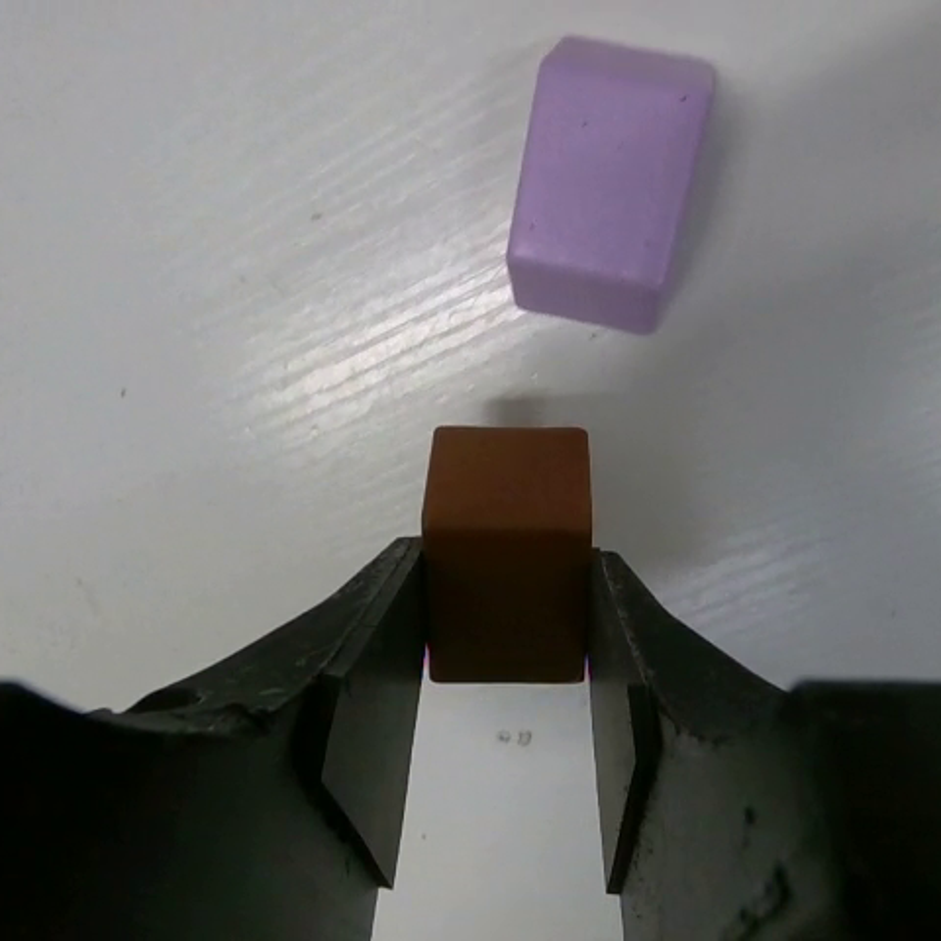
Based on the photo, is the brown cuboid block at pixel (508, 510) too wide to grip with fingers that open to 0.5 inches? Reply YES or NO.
YES.
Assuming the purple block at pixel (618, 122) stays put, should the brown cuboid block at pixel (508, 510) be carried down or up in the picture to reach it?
up
